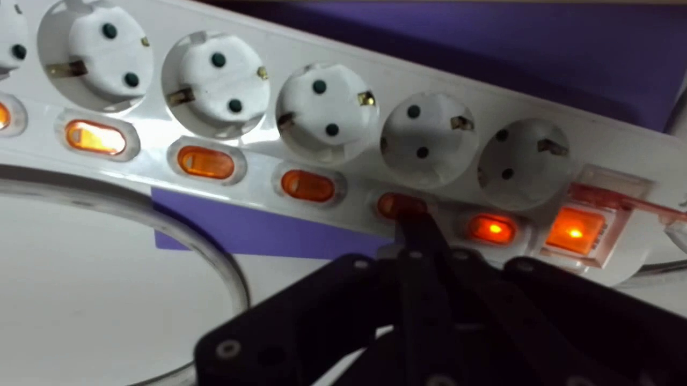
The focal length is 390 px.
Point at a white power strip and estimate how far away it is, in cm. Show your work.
Position in the image: (301, 102)
Endpoints: (317, 221), (353, 47)
Apparent size = √((353 - 317)² + (221 - 47)²) = 178 px
True size ≈ 7.2 cm
Distance = focal length × true size / apparent size = 390 × 7.2 / 178 = 15.8 cm
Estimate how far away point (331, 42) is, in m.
0.141
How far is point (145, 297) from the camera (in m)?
0.220
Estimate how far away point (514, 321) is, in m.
0.089
